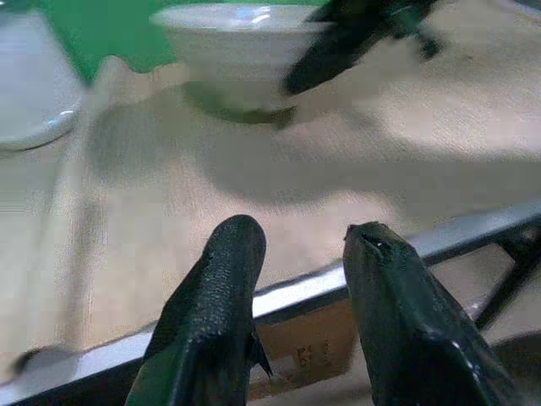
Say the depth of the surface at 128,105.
Looks like 0.361 m.

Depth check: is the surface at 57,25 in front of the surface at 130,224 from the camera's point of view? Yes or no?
No

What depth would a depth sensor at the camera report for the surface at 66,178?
0.282 m or so.

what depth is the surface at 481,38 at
The camera is 0.367 m from the surface at 481,38.

